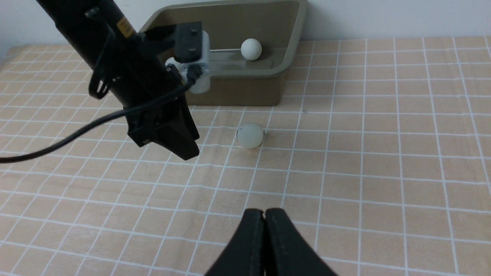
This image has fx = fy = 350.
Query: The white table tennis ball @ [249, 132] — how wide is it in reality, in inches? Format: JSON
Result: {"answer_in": 1.5}
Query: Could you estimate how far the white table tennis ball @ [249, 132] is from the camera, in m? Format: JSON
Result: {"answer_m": 0.501}
